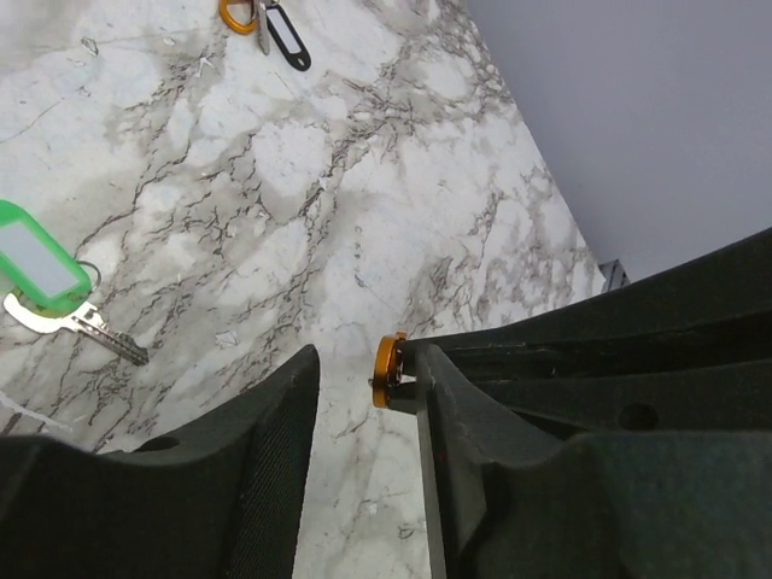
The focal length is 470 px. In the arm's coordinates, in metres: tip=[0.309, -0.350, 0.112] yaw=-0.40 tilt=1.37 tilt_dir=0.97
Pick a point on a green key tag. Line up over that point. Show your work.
Green key tag: pixel (52, 280)
Where the gripper would land: (219, 399)
Gap right in the picture ≈ -0.074 m
Gap up in the picture ≈ 0.032 m
Picture right, in the arm's axes = (cos(yaw), sin(yaw)) = (cos(-0.40), sin(-0.40)) = (0.921, -0.389)
Picture up, in the arm's axes = (-sin(yaw), cos(yaw)) = (0.389, 0.921)
Move = gap right · picture right + gap up · picture up = -0.074 · (0.921, -0.389) + 0.032 · (0.389, 0.921) = (-0.056, 0.058) m
Goal = tip + move = (0.309, -0.350) + (-0.056, 0.058) = (0.253, -0.292) m
Distance to move = √((-0.056)² + 0.058²) = 0.081 m
Lined up before the move (within 0.02 m)? 0.081 ≥ 0.02, so no
